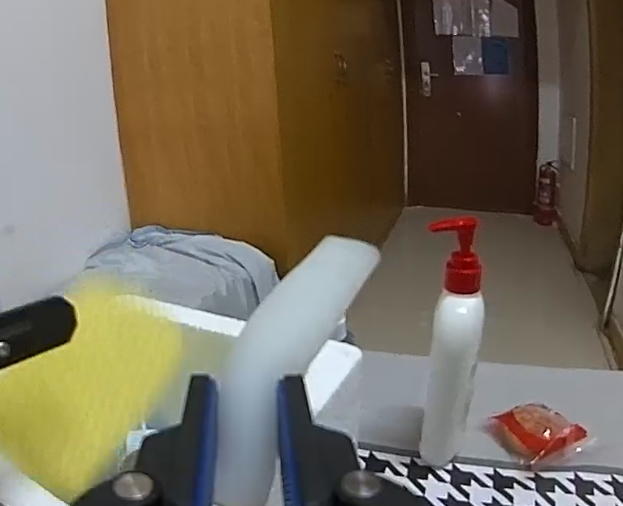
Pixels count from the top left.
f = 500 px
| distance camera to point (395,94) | 337cm |
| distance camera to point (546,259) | 279cm |
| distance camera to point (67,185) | 138cm |
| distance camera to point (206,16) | 135cm |
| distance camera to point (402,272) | 271cm |
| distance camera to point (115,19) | 144cm |
